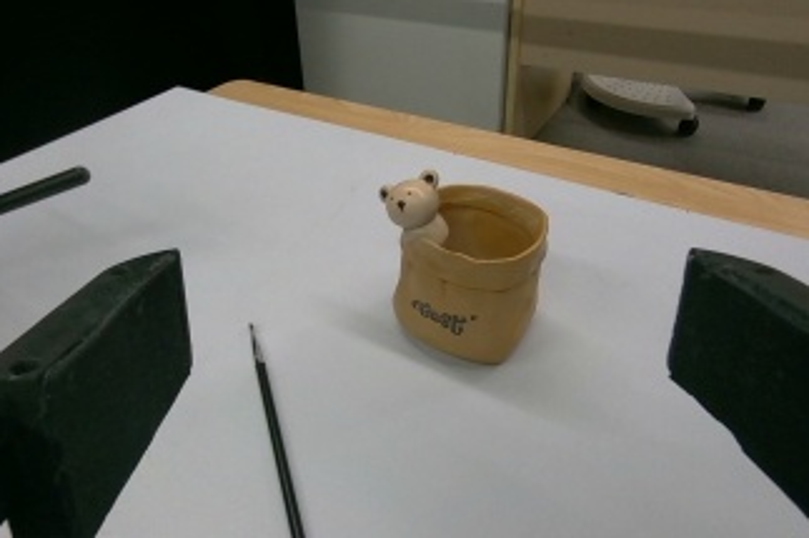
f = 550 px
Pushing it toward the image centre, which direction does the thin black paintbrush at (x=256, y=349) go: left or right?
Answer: Right.
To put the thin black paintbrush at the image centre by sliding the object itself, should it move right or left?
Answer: Right.
